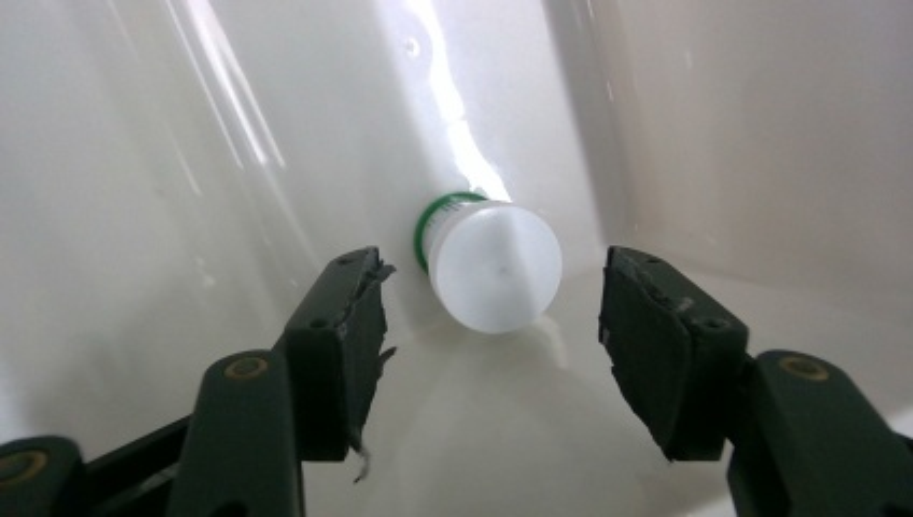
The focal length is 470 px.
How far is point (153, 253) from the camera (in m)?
0.174
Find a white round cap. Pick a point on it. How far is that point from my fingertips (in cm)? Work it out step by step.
Where the fingertips would meet: pixel (492, 285), depth ≈ 11.2 cm
White round cap: pixel (496, 250), depth ≈ 14.1 cm
Ahead = object depth - fingertip depth = 14.1 - 11.2 = 2.9 cm
Right of the fingertips ≈ 0.3 cm
Down from the fingertips ≈ -0.9 cm
Straight-line distance = √(ahead² + right² + down²) = √(2.9² + 0.3² + (-0.9)²) = 3.1 cm
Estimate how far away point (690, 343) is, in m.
0.070
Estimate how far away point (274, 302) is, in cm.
18.6
